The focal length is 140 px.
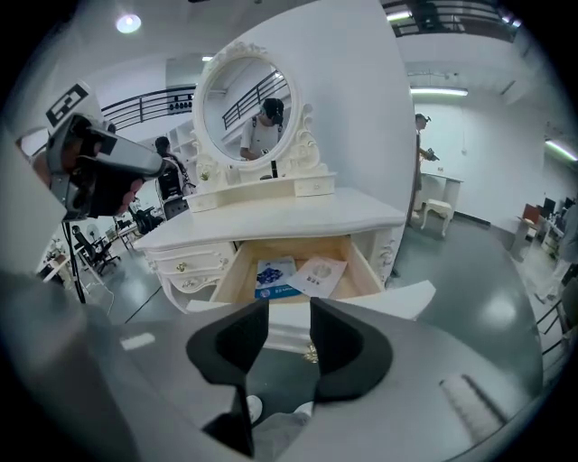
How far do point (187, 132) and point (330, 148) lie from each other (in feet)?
7.44

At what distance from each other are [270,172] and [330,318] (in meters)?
0.66

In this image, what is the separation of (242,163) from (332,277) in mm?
638

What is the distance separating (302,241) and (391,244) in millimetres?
272

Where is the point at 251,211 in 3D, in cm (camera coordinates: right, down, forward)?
(-13.7, -7.3, 49.5)

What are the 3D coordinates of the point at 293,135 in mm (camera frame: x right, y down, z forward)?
(22, -437, 550)

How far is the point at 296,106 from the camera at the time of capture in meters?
0.49

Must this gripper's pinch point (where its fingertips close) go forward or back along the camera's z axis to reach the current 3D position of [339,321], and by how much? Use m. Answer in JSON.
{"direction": "back", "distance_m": 0.037}

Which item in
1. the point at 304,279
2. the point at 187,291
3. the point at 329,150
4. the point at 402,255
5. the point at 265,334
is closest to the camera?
the point at 265,334

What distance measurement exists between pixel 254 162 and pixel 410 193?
2.726ft

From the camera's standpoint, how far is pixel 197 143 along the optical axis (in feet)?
1.84

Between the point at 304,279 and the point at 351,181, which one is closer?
the point at 304,279

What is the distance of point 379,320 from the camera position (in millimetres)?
61

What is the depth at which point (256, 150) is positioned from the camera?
633mm

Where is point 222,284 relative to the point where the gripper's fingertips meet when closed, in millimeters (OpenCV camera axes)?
(-129, 58, 151)

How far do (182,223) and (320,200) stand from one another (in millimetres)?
597

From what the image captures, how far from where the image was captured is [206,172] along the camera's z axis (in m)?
0.56

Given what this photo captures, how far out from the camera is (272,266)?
1.309 ft

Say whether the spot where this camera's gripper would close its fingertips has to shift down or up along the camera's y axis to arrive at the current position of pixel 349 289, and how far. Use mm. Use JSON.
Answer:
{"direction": "down", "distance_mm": 87}

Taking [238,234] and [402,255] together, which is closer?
[238,234]

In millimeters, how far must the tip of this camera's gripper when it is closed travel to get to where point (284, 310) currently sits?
83

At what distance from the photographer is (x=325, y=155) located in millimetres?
757

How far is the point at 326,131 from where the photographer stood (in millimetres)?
688

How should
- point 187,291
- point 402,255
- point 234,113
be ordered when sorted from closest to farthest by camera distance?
1. point 187,291
2. point 234,113
3. point 402,255

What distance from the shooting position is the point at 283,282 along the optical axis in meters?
0.34

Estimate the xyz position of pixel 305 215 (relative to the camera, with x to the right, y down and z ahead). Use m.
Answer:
(0.049, -0.046, 0.382)
